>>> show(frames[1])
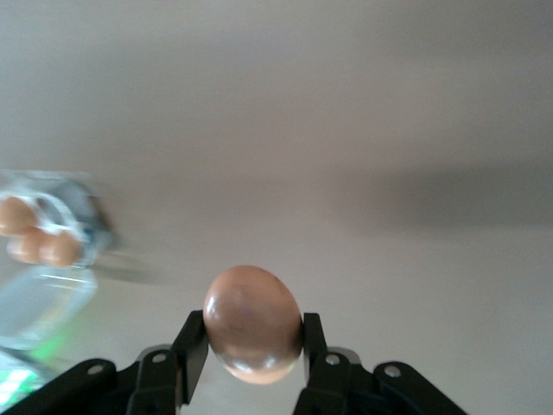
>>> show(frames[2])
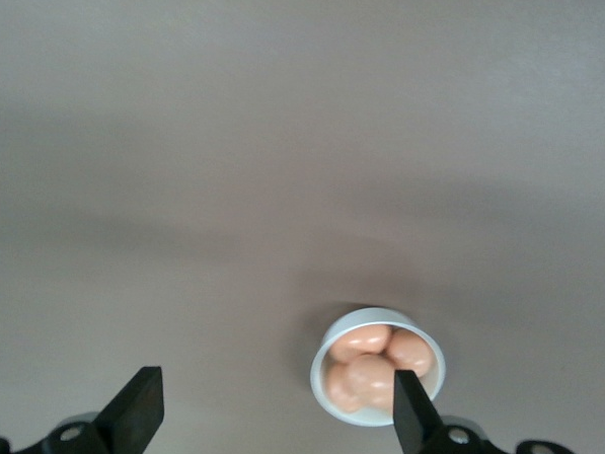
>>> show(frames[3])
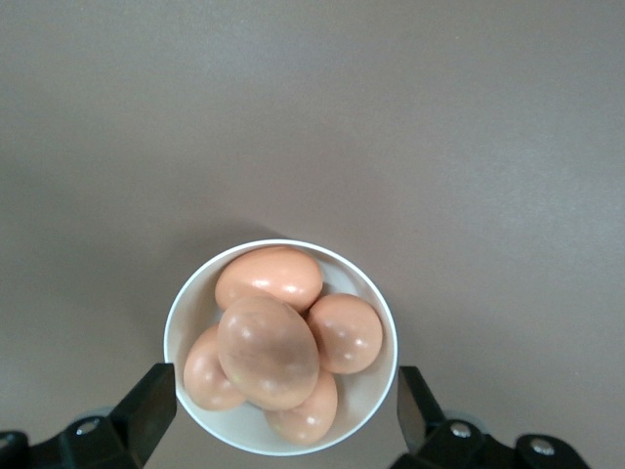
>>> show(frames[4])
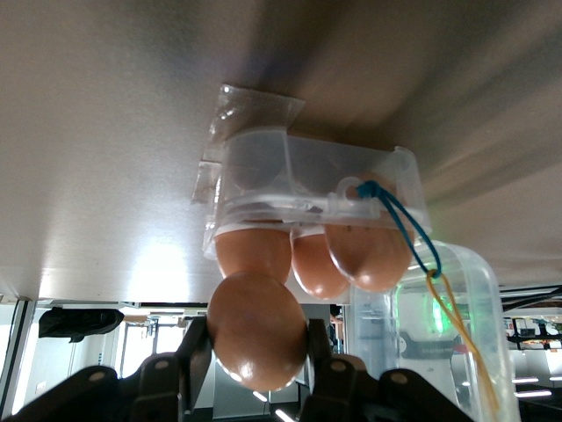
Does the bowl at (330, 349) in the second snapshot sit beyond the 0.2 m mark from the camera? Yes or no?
Yes.

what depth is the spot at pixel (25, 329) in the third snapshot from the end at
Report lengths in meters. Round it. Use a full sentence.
Measured from the camera, the spot at pixel (25, 329) in the third snapshot from the end is 0.40 m away.

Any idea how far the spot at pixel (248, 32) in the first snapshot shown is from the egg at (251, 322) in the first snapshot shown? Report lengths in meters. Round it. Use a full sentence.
Taking depth into account, the spot at pixel (248, 32) in the first snapshot shown and the egg at (251, 322) in the first snapshot shown are 0.18 m apart.

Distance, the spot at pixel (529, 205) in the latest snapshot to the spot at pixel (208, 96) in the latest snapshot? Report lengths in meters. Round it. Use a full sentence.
The spot at pixel (529, 205) in the latest snapshot and the spot at pixel (208, 96) in the latest snapshot sit about 0.21 m from each other.

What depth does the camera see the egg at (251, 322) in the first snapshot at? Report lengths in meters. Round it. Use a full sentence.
The camera's distance to the egg at (251, 322) in the first snapshot comes out to 0.14 m.

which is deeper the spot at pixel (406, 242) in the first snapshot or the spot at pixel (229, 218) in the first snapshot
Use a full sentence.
In terms of distance to the camera, between the spot at pixel (406, 242) in the first snapshot and the spot at pixel (229, 218) in the first snapshot the larger belongs to the spot at pixel (229, 218) in the first snapshot.

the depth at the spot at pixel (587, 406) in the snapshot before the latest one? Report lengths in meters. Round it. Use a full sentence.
From where the picture was taken, the spot at pixel (587, 406) in the snapshot before the latest one is about 0.25 m away.

